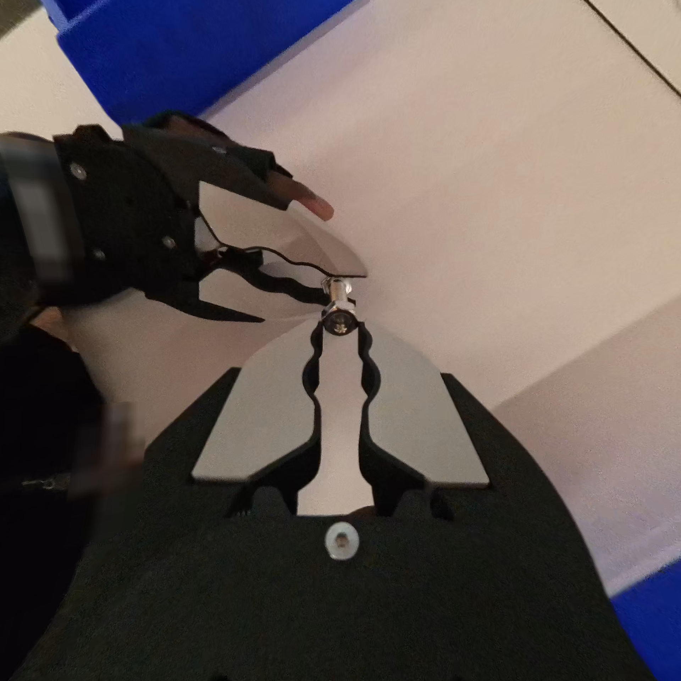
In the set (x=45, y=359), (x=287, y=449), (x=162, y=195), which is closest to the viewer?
(x=287, y=449)

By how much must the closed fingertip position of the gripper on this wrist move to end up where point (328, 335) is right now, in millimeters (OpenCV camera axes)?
(-10, 6, 103)

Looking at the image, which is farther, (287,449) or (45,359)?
(45,359)

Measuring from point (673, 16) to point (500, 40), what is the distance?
0.131m

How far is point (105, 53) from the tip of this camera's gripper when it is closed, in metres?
0.275

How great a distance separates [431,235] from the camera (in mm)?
245

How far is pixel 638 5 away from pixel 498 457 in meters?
0.414

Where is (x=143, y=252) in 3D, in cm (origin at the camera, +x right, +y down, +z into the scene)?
(-10.3, -4.6, 14.9)

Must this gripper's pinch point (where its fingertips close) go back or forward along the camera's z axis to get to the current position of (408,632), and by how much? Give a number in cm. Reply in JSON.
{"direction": "back", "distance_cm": 10.4}

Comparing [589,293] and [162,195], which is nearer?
[162,195]

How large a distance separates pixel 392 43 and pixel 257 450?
0.375 meters

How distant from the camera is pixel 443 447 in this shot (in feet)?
0.223

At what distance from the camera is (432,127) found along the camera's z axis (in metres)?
0.256

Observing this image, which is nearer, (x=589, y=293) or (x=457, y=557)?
(x=457, y=557)

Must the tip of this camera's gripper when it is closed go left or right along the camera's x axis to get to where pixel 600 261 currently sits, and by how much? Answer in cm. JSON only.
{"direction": "right", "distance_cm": 20.4}

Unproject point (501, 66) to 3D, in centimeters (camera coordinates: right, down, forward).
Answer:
(14.3, -24.3, 25.4)

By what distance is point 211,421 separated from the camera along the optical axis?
74mm

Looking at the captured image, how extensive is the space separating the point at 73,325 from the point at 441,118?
0.401 m

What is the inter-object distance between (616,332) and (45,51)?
64.8cm

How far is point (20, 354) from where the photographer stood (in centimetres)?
23.4

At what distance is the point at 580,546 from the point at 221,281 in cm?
17.0

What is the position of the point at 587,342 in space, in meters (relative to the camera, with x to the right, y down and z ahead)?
(0.188, 0.001, 0.218)

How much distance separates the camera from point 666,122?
229 millimetres

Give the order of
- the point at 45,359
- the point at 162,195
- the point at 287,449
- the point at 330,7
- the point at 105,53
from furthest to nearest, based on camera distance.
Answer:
the point at 330,7, the point at 45,359, the point at 105,53, the point at 162,195, the point at 287,449

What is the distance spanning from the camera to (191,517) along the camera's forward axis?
55 millimetres

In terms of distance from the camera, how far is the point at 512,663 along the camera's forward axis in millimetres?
37

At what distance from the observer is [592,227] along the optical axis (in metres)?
0.227
